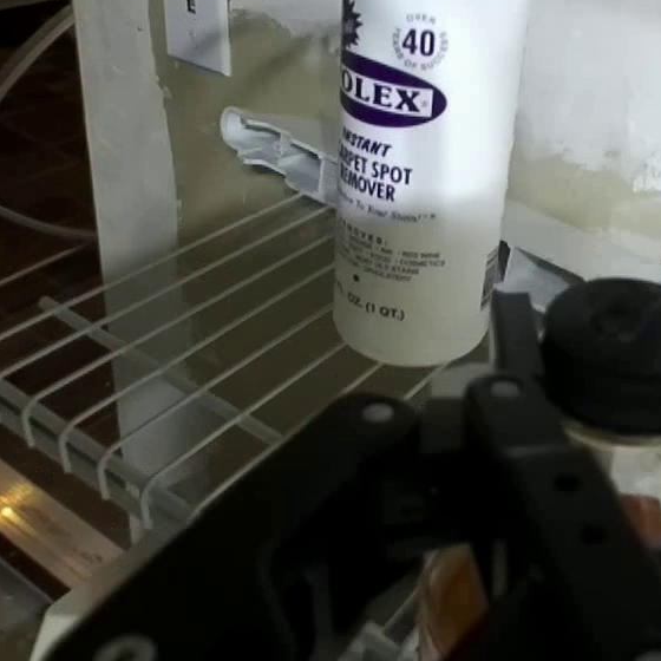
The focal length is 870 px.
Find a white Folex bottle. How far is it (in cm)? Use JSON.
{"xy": [433, 129], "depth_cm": 35.9}
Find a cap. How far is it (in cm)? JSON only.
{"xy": [634, 365], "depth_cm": 14.2}
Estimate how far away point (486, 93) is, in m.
0.361
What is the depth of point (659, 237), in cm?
54.7
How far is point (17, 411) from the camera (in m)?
0.394
